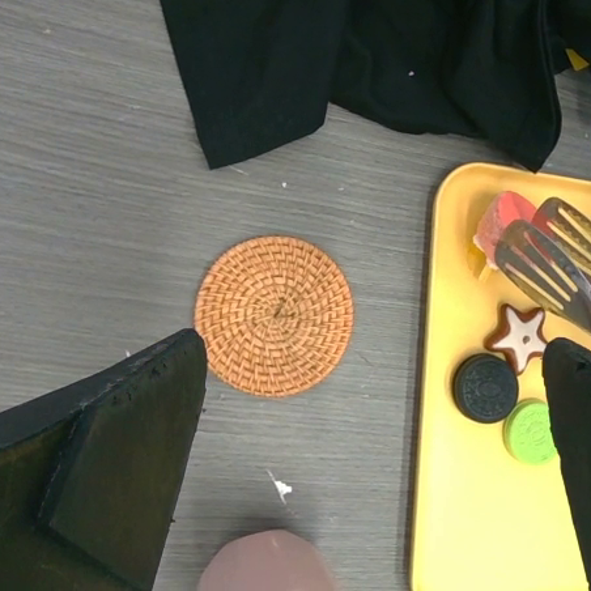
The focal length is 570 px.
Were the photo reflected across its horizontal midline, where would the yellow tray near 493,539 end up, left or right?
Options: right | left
right
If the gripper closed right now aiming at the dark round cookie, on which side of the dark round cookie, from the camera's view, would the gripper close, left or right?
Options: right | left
left
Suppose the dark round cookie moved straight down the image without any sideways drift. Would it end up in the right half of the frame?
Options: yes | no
yes
